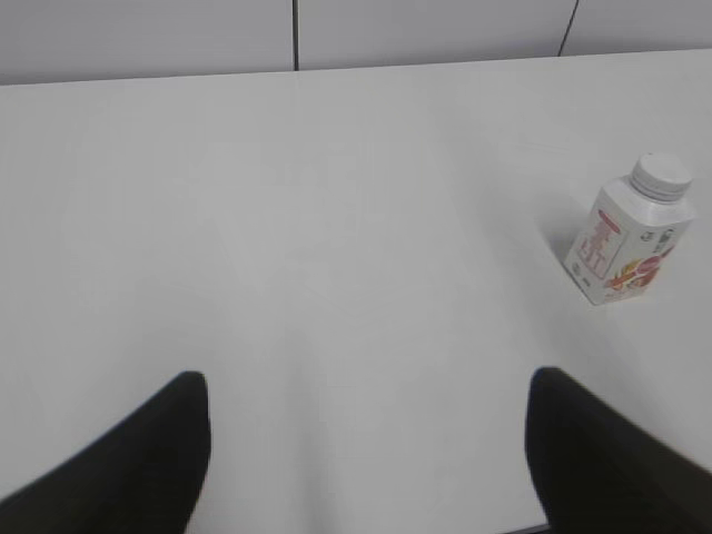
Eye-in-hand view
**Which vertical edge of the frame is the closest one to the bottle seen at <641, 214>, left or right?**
right

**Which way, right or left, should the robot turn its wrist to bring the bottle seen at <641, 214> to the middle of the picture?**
right

